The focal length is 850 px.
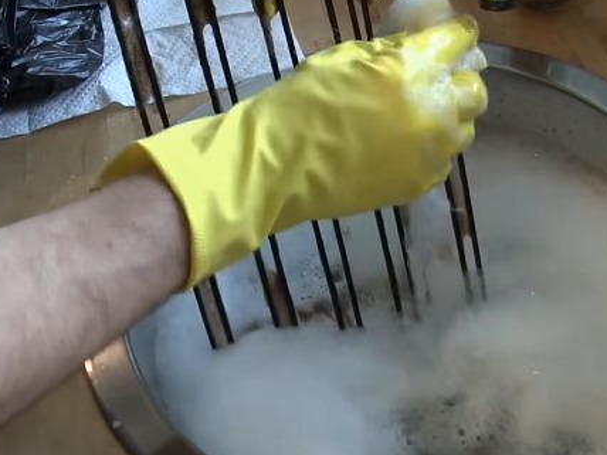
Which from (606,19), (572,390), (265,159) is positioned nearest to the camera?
(265,159)

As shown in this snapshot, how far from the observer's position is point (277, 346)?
2.88ft

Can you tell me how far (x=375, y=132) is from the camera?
59cm

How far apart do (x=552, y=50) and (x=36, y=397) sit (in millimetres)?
694

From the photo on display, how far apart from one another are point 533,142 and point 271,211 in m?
0.49

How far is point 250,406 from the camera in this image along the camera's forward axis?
83 cm

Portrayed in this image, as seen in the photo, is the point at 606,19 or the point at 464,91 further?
the point at 606,19

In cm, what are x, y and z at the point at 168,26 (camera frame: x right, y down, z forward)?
(-17, -25, 106)

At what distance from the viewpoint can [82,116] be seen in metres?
0.97

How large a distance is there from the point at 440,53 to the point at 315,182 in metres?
0.13

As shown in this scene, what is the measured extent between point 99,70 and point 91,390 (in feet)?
1.41

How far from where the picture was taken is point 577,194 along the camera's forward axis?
938 mm

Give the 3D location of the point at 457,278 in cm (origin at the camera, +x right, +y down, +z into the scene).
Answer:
(16, 5, 90)

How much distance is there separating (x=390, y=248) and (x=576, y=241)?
0.20 metres

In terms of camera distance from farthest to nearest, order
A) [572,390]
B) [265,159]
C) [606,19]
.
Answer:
[606,19] > [572,390] > [265,159]

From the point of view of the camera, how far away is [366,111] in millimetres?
586

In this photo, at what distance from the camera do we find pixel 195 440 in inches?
31.4

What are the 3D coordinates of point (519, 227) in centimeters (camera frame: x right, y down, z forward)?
(24, 0, 95)

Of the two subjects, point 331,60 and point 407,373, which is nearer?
point 331,60

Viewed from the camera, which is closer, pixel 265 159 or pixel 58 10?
pixel 265 159

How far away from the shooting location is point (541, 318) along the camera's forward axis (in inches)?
34.4

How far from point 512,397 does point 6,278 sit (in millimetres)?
526

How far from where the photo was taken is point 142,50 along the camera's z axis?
2.43ft
